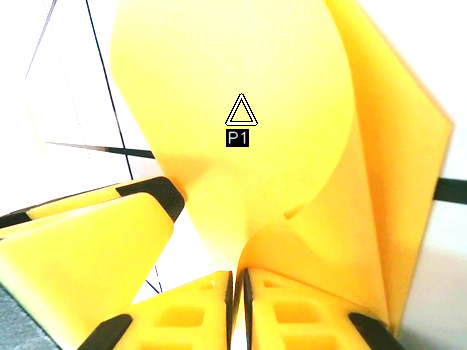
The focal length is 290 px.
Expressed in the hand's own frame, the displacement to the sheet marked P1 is zero centimetres to the right, five centimetres up and one centimetre forward.
